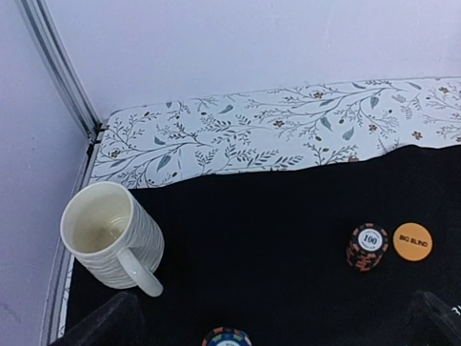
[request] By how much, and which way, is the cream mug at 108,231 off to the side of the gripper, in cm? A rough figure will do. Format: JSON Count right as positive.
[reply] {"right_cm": -20}
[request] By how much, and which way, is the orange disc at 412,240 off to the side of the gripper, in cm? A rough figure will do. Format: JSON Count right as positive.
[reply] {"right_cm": 16}
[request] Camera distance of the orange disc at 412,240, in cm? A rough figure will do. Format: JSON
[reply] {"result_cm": 35}
